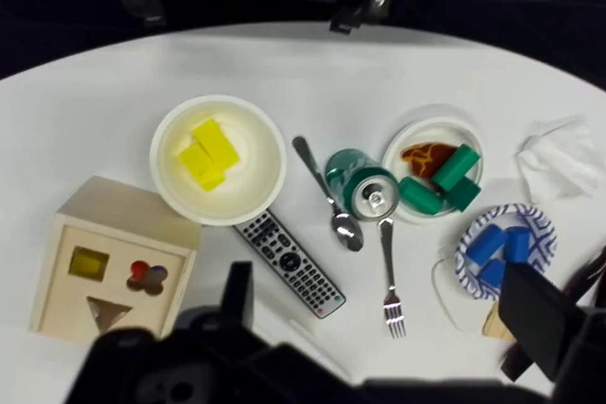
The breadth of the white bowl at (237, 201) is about 157mm.
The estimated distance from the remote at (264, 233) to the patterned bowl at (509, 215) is 363mm.
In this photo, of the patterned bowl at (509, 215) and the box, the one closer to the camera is the box.
